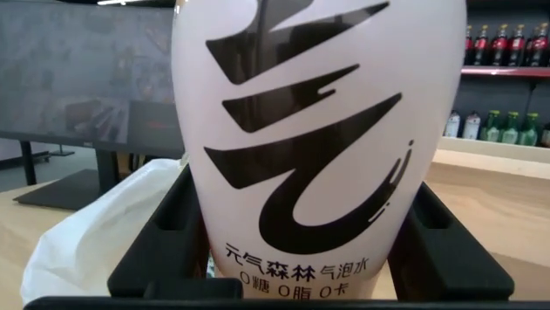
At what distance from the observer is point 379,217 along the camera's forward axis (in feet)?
0.230

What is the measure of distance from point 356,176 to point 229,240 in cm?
3.9

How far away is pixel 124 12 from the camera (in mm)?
556

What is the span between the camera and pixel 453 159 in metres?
0.357

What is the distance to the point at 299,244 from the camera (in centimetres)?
7.1

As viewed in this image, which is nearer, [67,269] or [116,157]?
[67,269]

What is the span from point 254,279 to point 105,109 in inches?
24.09

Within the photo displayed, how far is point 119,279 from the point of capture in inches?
2.56

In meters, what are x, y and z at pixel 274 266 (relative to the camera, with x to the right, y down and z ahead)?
(0.000, 0.030, 0.076)

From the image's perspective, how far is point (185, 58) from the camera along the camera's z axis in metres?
0.060

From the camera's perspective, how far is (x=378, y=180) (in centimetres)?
6.3

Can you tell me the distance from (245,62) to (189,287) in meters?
0.048

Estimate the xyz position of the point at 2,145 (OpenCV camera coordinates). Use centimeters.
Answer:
(-83.5, -3.0, 86.5)

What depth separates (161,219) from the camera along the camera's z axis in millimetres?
84

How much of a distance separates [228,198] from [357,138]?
0.109 ft

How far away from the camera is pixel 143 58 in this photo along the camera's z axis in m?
0.566

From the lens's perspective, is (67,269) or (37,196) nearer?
(67,269)

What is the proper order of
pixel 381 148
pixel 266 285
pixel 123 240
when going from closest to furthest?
pixel 381 148
pixel 266 285
pixel 123 240

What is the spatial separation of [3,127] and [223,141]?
2.557ft

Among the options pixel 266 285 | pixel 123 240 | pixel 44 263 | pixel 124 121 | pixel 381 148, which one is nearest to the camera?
pixel 381 148

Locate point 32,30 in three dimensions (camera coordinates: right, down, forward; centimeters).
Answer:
(-49.4, -25.5, 57.7)

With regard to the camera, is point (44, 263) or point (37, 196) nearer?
point (44, 263)
